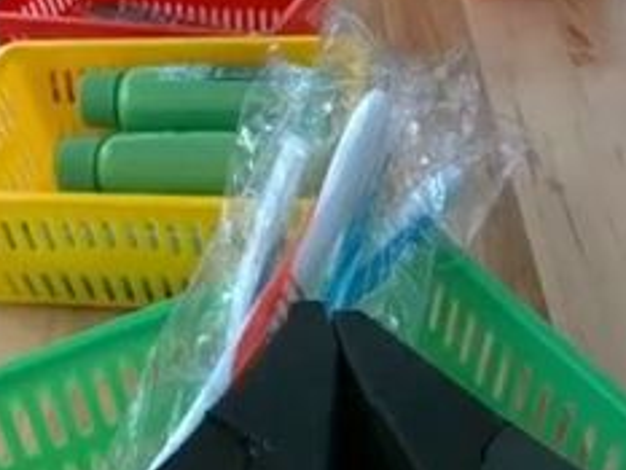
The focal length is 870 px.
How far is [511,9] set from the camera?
0.566 meters

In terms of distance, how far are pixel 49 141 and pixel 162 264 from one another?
0.132m

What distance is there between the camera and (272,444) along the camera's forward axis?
0.070 m

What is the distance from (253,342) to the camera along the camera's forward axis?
0.705 ft

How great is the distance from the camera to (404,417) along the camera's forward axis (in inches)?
3.00

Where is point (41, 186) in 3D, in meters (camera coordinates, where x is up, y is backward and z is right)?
(0.023, -0.409, -0.131)

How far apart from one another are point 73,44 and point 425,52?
8.56 inches

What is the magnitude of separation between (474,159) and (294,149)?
5.7cm

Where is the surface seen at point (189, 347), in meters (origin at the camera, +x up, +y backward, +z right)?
(-0.028, -0.215, -0.031)

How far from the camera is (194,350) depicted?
0.214 meters

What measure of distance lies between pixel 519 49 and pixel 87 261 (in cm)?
30.3

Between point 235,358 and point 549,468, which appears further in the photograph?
point 235,358

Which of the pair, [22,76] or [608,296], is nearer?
[608,296]

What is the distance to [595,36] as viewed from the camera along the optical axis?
52.4cm

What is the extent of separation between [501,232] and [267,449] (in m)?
0.319

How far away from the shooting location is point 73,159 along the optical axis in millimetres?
353

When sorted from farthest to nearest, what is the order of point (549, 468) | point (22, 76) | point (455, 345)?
point (22, 76), point (455, 345), point (549, 468)

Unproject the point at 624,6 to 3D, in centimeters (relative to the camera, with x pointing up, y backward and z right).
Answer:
(14.4, -55.8, 19.5)

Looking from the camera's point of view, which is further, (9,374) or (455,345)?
(455,345)

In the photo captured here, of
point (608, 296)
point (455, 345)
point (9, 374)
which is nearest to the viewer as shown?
point (9, 374)

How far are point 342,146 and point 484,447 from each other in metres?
0.180

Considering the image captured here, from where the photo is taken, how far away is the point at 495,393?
0.264 metres

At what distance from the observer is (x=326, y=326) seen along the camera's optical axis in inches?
3.90
